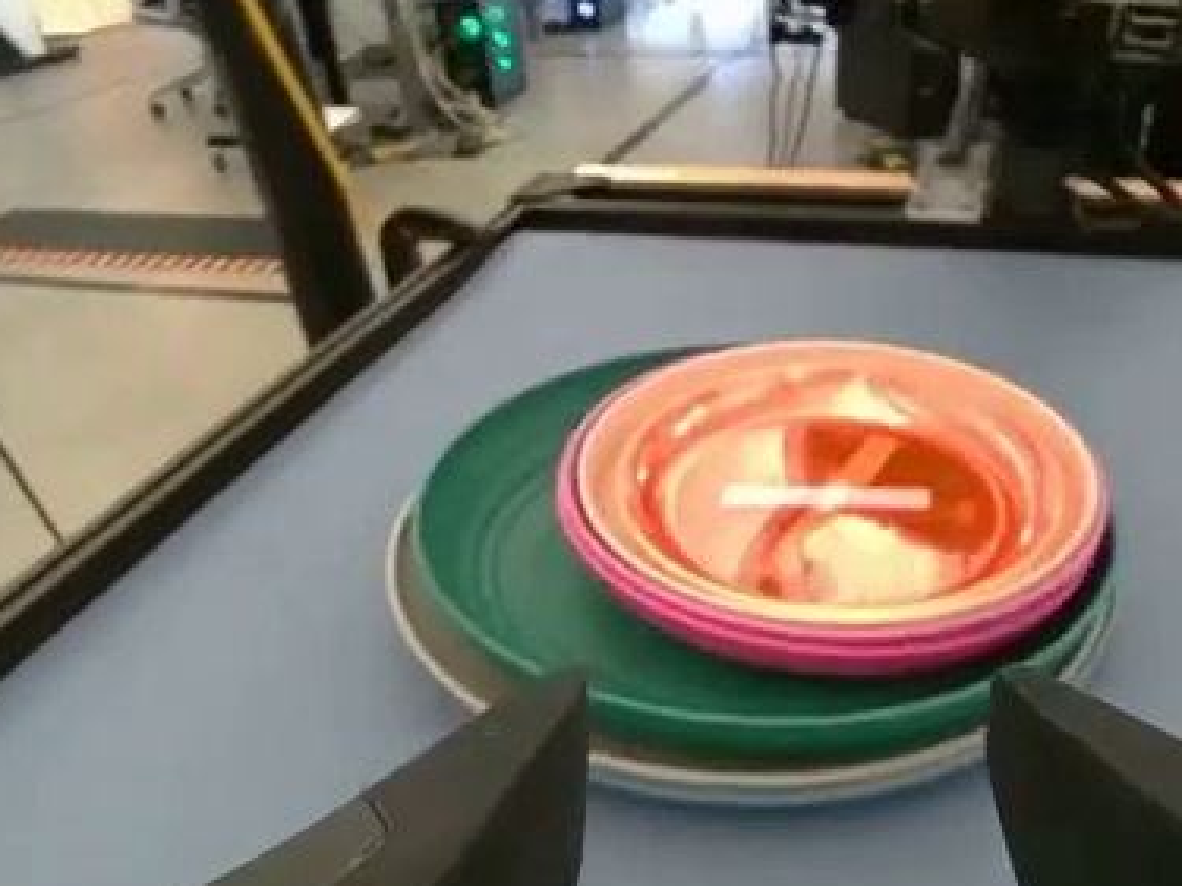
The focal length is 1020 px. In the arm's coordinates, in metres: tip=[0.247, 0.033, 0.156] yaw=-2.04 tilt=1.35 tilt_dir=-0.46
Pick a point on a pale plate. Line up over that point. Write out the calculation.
Pale plate: pixel (625, 770)
Where the gripper would land: below the image
Offset right in the image ≈ -0.037 m
Offset up in the image ≈ 0.134 m
Image right, in the arm's axes = (cos(yaw), sin(yaw)) = (cos(-2.04), sin(-2.04)) = (-0.452, -0.892)
Image up, in the arm's axes = (-sin(yaw), cos(yaw)) = (0.892, -0.452)
Move = offset right · image right + offset up · image up = -0.037 · (-0.452, -0.892) + 0.134 · (0.892, -0.452) = (0.136, -0.028) m
New position = tip + move = (0.247, 0.033) + (0.136, -0.028) = (0.383, 0.005) m
Distance to move = √(0.136² + (-0.028)²) = 0.139 m
Lined up already (within 0.02 m)? 0.139 ≥ 0.02, so no
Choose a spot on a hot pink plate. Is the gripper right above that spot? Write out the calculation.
Hot pink plate: pixel (767, 622)
Where the gripper would land: below the image
Offset right in the image ≈ 0.006 m
Offset up in the image ≈ 0.171 m
Image right, in the arm's axes = (cos(yaw), sin(yaw)) = (cos(-2.04), sin(-2.04)) = (-0.452, -0.892)
Image up, in the arm's axes = (-sin(yaw), cos(yaw)) = (0.892, -0.452)
Move = offset right · image right + offset up · image up = 0.006 · (-0.452, -0.892) + 0.171 · (0.892, -0.452) = (0.150, -0.083) m
New position = tip + move = (0.247, 0.033) + (0.150, -0.083) = (0.397, -0.050) m
Distance to move = √(0.150² + (-0.083)²) = 0.171 m
Lined up (within 0.02 m)? 0.171 ≥ 0.02, so no
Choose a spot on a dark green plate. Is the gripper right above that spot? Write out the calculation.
Dark green plate: pixel (493, 575)
Where the gripper would land: below the image
Offset right in the image ≈ -0.092 m
Offset up in the image ≈ 0.234 m
Image right, in the arm's axes = (cos(yaw), sin(yaw)) = (cos(-2.04), sin(-2.04)) = (-0.452, -0.892)
Image up, in the arm's axes = (-sin(yaw), cos(yaw)) = (0.892, -0.452)
Move = offset right · image right + offset up · image up = -0.092 · (-0.452, -0.892) + 0.234 · (0.892, -0.452) = (0.250, -0.024) m
New position = tip + move = (0.247, 0.033) + (0.250, -0.024) = (0.497, 0.009) m
Distance to move = √(0.250² + (-0.024)²) = 0.251 m
Lined up (within 0.02 m)? 0.251 ≥ 0.02, so no
